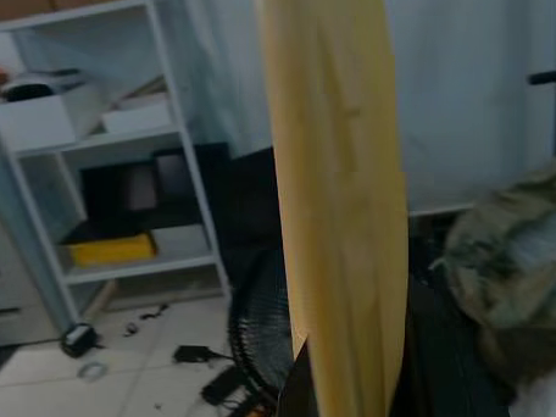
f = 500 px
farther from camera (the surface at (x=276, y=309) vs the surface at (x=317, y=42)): surface at (x=276, y=309)
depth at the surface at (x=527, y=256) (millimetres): 900
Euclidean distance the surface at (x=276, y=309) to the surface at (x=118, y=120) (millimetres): 919
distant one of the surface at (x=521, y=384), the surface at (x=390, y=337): surface at (x=521, y=384)
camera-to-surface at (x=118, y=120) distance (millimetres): 1434
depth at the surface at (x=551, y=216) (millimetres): 958
